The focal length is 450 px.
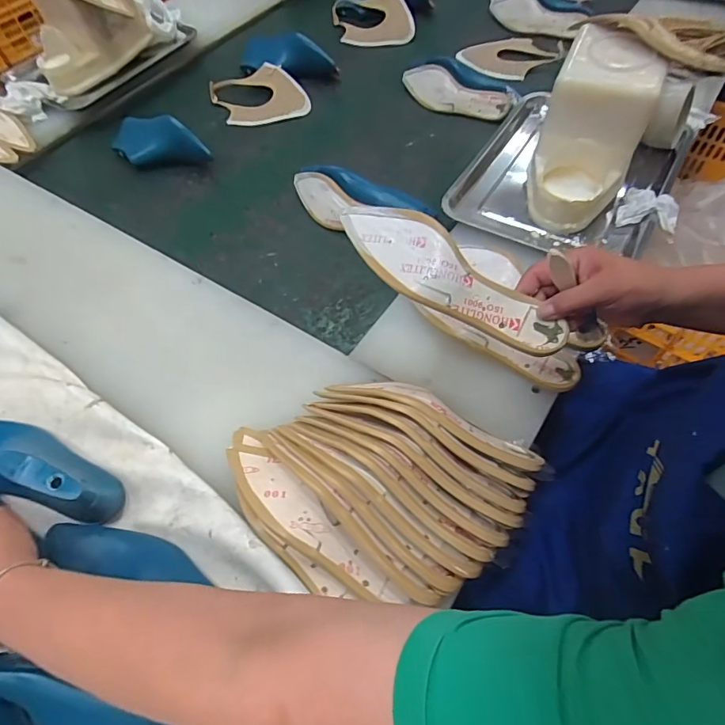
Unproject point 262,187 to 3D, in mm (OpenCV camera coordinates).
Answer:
(-194, -339, 876)

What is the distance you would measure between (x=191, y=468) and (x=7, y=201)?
2.217ft

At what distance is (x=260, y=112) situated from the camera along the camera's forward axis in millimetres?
1016

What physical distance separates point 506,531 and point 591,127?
555mm

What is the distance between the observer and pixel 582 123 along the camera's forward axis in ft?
2.059

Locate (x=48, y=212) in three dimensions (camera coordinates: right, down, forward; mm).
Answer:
(-550, -263, 793)

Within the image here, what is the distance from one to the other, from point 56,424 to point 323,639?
1.612 feet

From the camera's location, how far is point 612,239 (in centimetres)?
67.2

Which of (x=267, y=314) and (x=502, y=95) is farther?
(x=502, y=95)

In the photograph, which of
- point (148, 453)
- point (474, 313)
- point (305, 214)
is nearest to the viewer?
point (474, 313)

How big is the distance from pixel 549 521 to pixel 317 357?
35.0 centimetres

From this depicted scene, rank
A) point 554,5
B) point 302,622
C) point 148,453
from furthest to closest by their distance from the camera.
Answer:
1. point 554,5
2. point 148,453
3. point 302,622

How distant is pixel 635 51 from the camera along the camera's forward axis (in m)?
0.611

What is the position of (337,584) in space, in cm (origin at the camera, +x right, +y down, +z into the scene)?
(-2.4, 21.2, 43.2)

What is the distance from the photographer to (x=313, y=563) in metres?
0.436

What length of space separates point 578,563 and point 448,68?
97.0 centimetres

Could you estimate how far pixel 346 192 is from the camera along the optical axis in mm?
762

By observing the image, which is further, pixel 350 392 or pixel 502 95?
pixel 502 95

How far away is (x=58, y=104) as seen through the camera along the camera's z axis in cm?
100.6

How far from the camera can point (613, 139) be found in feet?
2.065

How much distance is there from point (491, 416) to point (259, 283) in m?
0.421

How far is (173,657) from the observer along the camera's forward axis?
242 millimetres

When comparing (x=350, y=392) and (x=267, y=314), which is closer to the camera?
(x=350, y=392)
